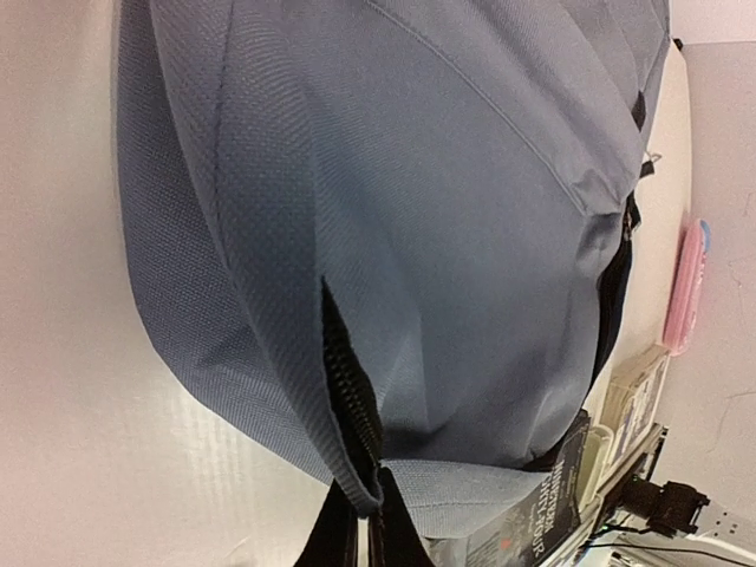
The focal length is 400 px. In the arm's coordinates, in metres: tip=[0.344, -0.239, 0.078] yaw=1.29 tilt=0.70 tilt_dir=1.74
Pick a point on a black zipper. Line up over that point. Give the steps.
Black zipper: at (349, 378)
Where the gripper would land: (281, 405)
Offset right in the picture: about -0.004 m
Offset up in the picture: about 0.029 m
Picture right, in the arm's axes = (cos(yaw), sin(yaw)) = (cos(1.29), sin(1.29)) = (0.277, 0.961)
Picture up, in the arm's axes = (-sin(yaw), cos(yaw)) = (-0.961, 0.277)
Move = offset right * picture right + offset up * picture up = -0.004 * (0.277, 0.961) + 0.029 * (-0.961, 0.277) = (-0.029, 0.004) m
Goal = tip + move = (0.344, -0.239) + (-0.029, 0.004) = (0.315, -0.235) m
Distance to move = sqrt((-0.029)^2 + 0.004^2) = 0.029 m
Already lined up (within 0.02 m)? 0.029 >= 0.02, so no
